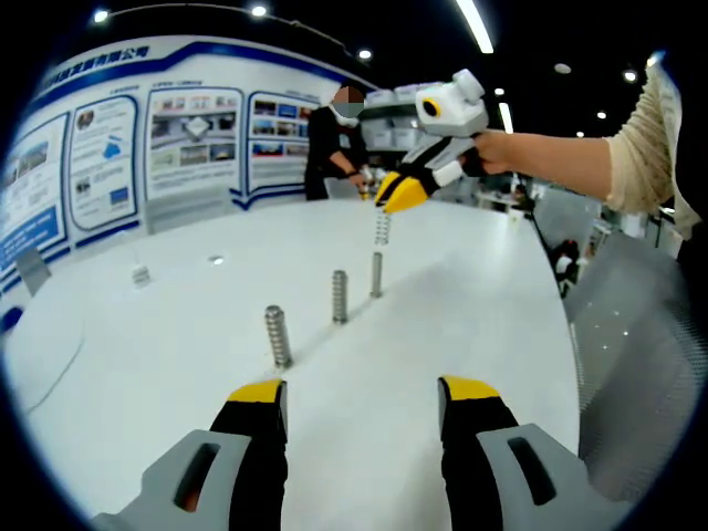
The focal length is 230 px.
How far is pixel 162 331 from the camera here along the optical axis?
0.200 meters

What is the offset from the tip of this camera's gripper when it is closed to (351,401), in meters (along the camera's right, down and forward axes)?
(-0.008, 0.038, 0.040)

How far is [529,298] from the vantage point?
0.293 meters

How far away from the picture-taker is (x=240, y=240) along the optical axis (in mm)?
541

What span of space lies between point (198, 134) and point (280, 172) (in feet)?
3.260

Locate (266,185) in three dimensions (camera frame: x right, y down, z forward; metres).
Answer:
(-0.934, -0.871, 2.153)

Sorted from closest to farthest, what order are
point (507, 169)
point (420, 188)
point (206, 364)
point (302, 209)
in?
1. point (206, 364)
2. point (420, 188)
3. point (507, 169)
4. point (302, 209)

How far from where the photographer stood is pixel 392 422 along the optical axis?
0.138 metres

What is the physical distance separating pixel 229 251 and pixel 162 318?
0.261m

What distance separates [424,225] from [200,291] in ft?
2.177

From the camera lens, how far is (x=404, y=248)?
0.496 m

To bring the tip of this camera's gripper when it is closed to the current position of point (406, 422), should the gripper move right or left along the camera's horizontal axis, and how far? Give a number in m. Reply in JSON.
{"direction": "right", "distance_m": 0.031}

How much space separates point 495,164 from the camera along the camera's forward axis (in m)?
0.251

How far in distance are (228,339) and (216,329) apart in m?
0.028

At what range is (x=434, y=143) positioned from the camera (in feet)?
0.819

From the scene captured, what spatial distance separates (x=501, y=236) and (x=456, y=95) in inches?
24.38

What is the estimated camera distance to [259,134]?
188.5cm

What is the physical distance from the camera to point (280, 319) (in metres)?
0.165

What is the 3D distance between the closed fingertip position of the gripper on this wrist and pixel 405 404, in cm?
6.4

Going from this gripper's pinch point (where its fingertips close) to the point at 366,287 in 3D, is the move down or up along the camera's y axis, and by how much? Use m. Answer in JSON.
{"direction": "up", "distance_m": 0.036}

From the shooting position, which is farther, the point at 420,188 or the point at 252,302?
the point at 252,302

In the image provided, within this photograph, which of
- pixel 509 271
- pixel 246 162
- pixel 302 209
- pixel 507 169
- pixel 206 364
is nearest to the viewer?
pixel 206 364

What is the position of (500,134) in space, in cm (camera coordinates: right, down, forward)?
(18.3, -17.5, 22.3)

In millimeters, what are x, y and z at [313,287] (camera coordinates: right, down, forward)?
(-62, 23, 324)

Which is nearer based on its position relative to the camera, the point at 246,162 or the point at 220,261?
the point at 220,261

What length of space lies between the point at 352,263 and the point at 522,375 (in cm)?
31.2

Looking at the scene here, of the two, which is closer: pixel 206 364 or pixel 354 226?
pixel 206 364
